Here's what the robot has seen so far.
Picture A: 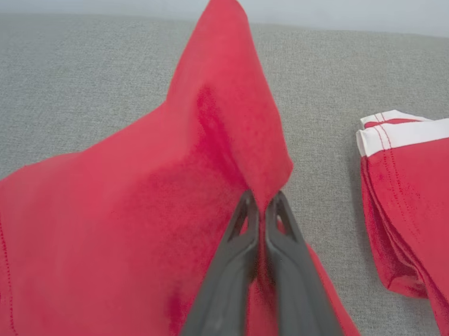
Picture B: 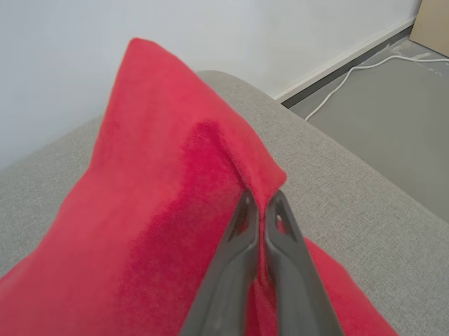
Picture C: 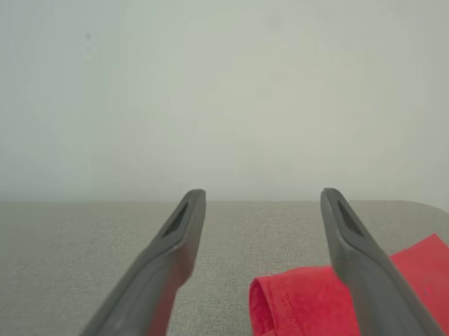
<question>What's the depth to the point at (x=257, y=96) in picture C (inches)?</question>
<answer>21.2 inches</answer>
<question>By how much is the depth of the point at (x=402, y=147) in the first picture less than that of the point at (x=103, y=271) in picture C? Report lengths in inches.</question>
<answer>5.9 inches</answer>
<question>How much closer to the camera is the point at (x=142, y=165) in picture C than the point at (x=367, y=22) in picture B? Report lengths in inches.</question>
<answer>6.2 inches</answer>
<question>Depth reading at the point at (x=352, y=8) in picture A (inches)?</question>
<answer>17.9 inches</answer>
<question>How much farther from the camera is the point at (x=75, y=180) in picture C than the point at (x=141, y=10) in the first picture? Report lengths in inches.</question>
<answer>5.3 inches</answer>
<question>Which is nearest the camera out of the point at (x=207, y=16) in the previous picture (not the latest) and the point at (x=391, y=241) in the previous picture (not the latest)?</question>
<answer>The point at (x=391, y=241) in the previous picture (not the latest)</answer>
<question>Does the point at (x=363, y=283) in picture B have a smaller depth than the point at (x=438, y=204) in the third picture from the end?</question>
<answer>No</answer>
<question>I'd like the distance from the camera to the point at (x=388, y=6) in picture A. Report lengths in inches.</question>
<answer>17.2 inches</answer>
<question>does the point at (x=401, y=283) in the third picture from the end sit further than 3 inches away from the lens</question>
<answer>Yes</answer>
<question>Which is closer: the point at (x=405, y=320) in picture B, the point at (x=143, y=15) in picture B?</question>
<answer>The point at (x=405, y=320) in picture B</answer>
